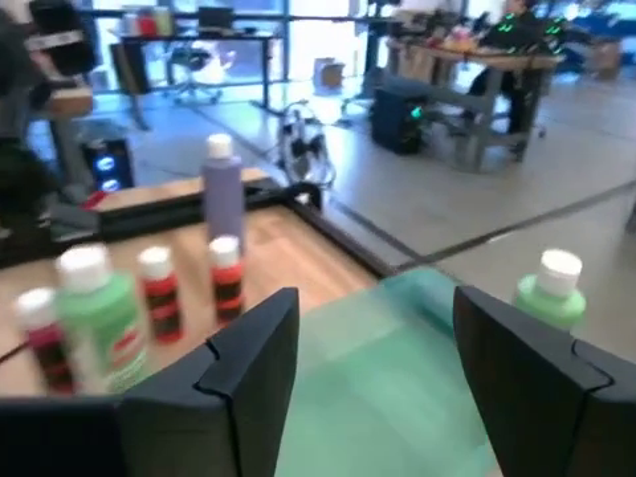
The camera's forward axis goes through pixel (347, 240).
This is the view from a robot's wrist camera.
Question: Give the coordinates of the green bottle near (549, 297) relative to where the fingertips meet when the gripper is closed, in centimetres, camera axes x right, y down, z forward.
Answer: 13.7, 2.8, 20.1

